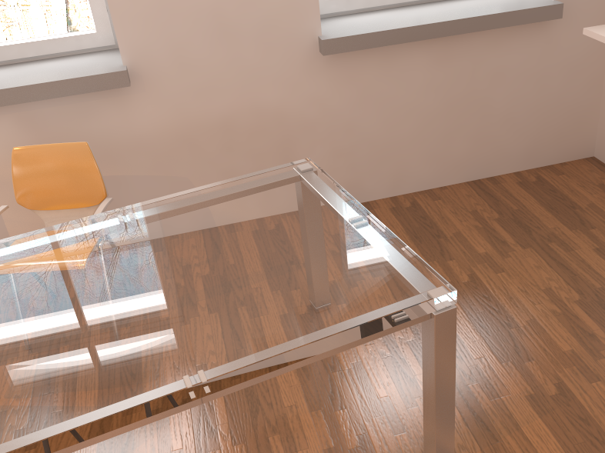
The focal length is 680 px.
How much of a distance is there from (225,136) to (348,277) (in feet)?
5.85

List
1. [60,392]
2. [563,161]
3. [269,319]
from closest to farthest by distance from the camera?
1. [60,392]
2. [269,319]
3. [563,161]

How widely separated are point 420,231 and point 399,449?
151 centimetres

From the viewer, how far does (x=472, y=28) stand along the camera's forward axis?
356 centimetres

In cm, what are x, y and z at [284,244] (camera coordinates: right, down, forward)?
(-6, 6, 226)

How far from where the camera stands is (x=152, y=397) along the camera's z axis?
1.70 metres

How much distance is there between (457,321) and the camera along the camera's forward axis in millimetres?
2981

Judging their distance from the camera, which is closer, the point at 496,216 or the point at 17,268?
the point at 17,268

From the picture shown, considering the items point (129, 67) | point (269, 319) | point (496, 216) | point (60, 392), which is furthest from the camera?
point (496, 216)

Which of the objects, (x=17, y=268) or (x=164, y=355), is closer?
(x=164, y=355)

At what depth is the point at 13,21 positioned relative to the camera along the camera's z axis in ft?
16.7

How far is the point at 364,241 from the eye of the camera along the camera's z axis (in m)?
2.23

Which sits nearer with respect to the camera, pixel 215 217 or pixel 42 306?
pixel 42 306

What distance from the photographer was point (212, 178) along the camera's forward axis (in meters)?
3.74

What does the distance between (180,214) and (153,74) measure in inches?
45.8

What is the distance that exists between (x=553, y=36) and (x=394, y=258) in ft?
7.58

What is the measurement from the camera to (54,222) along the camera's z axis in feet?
10.3

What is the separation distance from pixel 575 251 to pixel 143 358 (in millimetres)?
2358

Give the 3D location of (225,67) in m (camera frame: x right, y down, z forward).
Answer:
(-0.38, -0.80, 3.46)

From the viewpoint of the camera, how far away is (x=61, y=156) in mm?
3020

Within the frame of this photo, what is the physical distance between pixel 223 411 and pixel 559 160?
269cm

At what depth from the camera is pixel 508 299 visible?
308 centimetres

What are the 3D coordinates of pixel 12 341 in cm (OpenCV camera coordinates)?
(-82, 33, 196)
